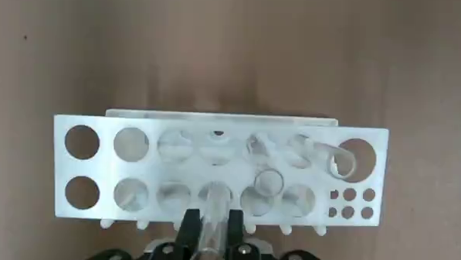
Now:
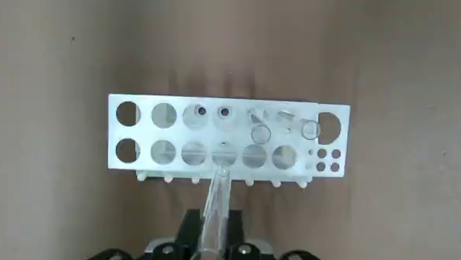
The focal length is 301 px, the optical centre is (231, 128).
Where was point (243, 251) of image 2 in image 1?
on the gripper
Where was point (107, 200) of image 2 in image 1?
[72, 240]
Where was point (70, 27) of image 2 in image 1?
[20, 22]
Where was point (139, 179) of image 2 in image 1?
[103, 225]
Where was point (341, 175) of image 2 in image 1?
[376, 223]
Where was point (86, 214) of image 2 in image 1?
[45, 258]
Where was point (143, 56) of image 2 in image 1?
[114, 59]
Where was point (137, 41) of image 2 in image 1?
[107, 40]
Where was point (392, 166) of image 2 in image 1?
[427, 195]
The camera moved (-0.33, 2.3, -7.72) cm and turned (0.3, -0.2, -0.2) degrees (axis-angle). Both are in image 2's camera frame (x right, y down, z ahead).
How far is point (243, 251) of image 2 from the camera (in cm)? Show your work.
In image 1: it moves with the camera, so can't triangulate
Depth ≈ 10.8 cm
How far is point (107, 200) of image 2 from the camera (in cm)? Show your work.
In image 1: (72, 240)
Lens distortion: small
Without the rotation = (72, 240) rotated by (-0.3, 0.2, 0.2) degrees = (73, 241)
Disparity in y = 241 - 200 = 41 px
Pixels from centre = 241 - 128 = 113 px
Depth = (focal length × move down - pixels from centre × move ahead) / disparity = (301 × 2.3 - 113 × (-7.72)) / 41 = (692.3 - (-872.36)) / 41 = 1564.66 / 41 = 38.2 cm
